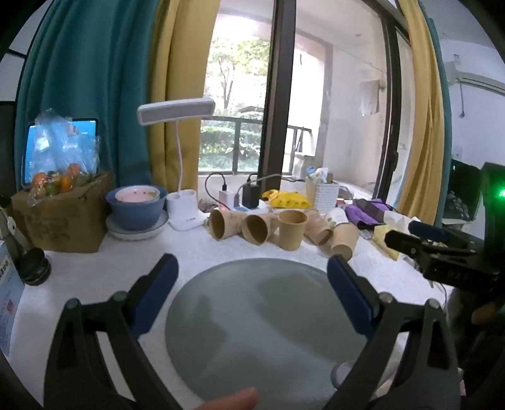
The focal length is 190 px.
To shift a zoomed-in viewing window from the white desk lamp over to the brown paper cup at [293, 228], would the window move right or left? right
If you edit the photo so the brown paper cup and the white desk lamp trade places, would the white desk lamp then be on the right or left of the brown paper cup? right
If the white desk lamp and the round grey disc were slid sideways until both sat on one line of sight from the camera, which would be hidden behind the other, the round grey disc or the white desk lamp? the white desk lamp
